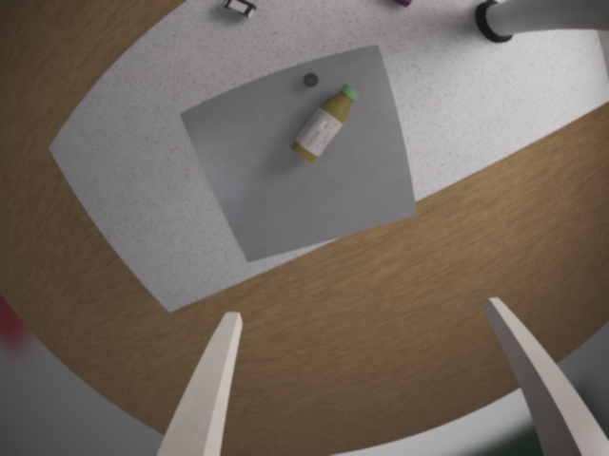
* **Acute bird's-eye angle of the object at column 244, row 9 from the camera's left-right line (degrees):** 32
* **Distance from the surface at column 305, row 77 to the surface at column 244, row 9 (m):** 0.159
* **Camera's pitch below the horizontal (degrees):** 63
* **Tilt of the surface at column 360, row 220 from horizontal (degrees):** 0
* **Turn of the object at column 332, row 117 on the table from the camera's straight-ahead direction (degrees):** 35
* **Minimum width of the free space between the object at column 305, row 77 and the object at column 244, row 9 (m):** 0.142
